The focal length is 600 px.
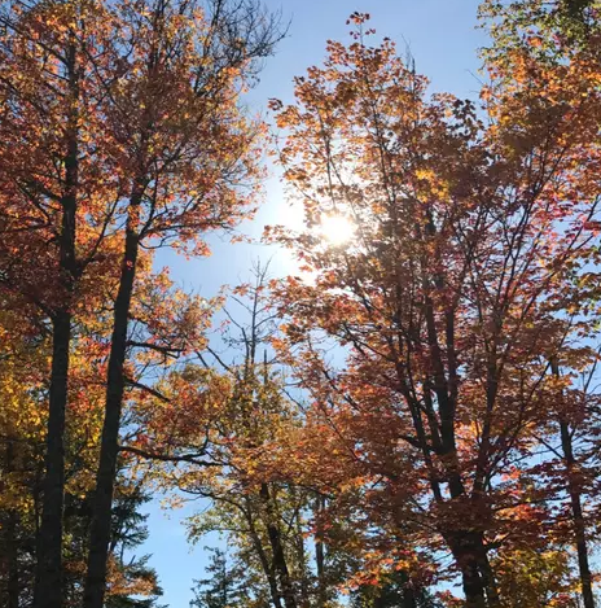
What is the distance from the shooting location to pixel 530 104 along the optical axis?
8779mm

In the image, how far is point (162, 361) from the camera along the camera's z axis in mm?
14374

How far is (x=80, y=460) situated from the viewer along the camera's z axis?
53.3 feet

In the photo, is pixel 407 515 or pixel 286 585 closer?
pixel 407 515

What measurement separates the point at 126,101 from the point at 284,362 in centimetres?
561

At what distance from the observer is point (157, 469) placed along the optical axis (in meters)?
14.6

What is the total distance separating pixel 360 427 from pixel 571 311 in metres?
3.64

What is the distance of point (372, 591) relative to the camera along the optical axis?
15476 mm

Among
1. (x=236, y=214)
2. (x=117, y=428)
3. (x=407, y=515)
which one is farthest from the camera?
(x=236, y=214)

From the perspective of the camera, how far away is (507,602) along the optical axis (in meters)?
9.76

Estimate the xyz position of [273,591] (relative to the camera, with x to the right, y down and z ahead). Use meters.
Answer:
(-0.75, 7.97, 17.05)

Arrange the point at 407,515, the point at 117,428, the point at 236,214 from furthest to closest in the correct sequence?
the point at 236,214 → the point at 117,428 → the point at 407,515

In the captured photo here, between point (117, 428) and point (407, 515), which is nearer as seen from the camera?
point (407, 515)

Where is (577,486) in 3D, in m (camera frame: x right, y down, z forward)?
(3.82, 2.52, 8.52)

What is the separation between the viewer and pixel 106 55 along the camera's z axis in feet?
39.4

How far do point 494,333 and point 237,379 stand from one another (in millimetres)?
9735

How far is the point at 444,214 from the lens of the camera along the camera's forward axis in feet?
32.9

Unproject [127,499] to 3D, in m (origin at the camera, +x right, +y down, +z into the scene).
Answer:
(-6.87, 7.75, 24.09)

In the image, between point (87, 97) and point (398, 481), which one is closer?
point (398, 481)

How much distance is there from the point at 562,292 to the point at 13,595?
724 inches

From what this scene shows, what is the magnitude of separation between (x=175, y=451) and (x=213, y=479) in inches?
96.5

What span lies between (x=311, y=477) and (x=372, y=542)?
4.72 feet

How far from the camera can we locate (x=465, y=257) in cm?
972
